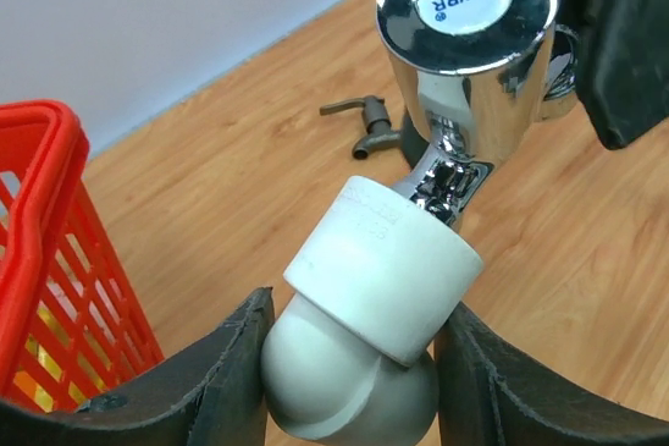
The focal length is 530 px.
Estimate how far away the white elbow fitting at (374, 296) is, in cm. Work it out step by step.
True span ≈ 5.7 cm
Endpoints: (327, 445), (406, 198)
Span in pixels = sqrt((406 - 327)^2 + (445 - 198)^2) = 259 px
Depth = focal length * true span / span in pixels = 530 * 5.7 / 259 = 11.7 cm
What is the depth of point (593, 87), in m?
0.084
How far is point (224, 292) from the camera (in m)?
0.480
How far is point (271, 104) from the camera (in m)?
0.660
